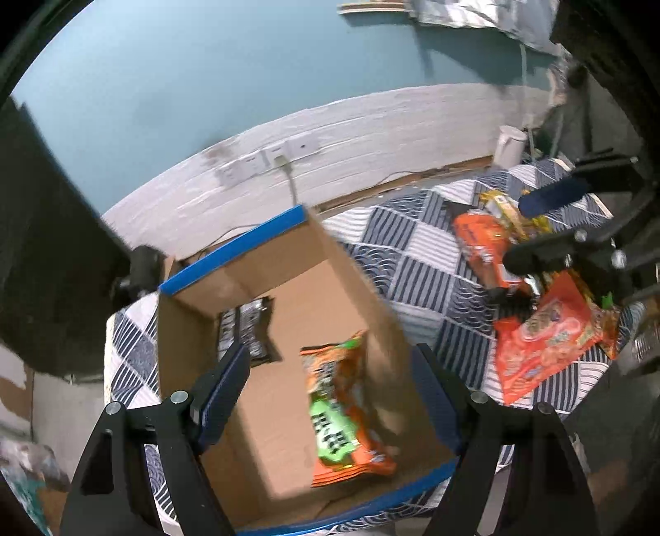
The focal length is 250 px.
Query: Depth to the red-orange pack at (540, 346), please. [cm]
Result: 20 centimeters
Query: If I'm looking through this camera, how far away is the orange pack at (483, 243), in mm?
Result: 268 millimeters
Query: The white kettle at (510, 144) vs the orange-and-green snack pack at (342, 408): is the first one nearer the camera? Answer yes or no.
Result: No
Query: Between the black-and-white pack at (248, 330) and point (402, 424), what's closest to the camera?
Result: Point (402, 424)
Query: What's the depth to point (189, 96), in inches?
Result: 20 inches
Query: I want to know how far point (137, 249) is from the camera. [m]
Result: 0.79 meters
